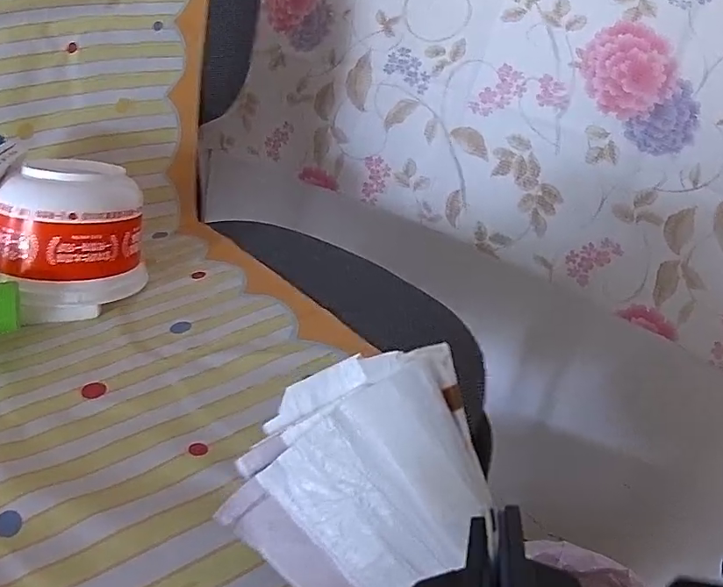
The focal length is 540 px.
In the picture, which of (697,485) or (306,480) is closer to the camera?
(306,480)

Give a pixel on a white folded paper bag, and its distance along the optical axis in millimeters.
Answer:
[360, 485], 140 millimeters

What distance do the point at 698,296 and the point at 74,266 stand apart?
1.942ft

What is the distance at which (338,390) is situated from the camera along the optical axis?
15.0 cm

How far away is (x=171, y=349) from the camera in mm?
314

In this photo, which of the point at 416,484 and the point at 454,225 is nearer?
the point at 416,484

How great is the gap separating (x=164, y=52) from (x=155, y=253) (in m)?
0.18

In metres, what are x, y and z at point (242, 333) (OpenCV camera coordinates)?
(-0.075, 0.023, 0.335)

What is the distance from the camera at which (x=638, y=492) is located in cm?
62.2

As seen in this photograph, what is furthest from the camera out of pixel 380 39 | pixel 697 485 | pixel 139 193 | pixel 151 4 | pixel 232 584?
pixel 380 39

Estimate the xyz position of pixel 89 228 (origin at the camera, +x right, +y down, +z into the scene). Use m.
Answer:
(-0.178, -0.049, 0.318)

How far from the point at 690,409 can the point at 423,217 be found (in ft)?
1.38

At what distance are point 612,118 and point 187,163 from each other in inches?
17.25

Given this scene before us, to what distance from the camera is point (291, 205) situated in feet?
2.76

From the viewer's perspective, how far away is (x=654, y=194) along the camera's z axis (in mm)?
522

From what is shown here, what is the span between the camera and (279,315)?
354 mm

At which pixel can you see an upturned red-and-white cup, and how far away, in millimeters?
(67, 240), 310 millimeters

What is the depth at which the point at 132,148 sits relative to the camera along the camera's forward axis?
45.1 cm

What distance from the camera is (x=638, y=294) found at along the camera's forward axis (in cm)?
56.2
